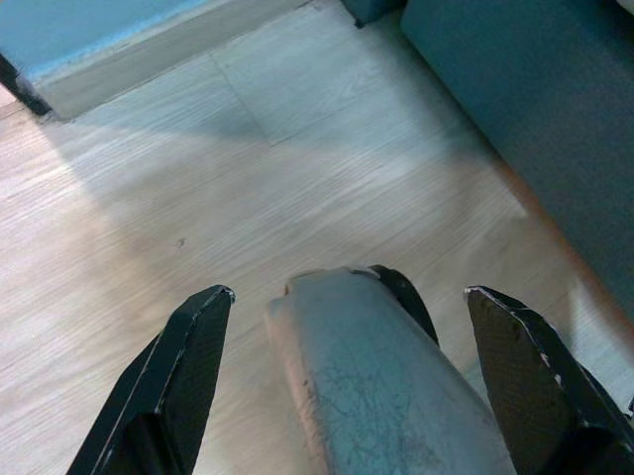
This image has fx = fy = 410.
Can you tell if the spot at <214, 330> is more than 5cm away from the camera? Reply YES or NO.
YES
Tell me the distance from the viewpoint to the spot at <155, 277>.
~45.1cm
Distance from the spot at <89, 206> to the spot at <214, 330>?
~44.6cm
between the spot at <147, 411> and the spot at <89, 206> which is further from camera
the spot at <89, 206>
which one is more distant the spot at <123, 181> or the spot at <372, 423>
the spot at <123, 181>
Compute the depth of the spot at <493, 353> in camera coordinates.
~9.6cm
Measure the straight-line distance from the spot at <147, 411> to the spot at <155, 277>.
~41.4cm
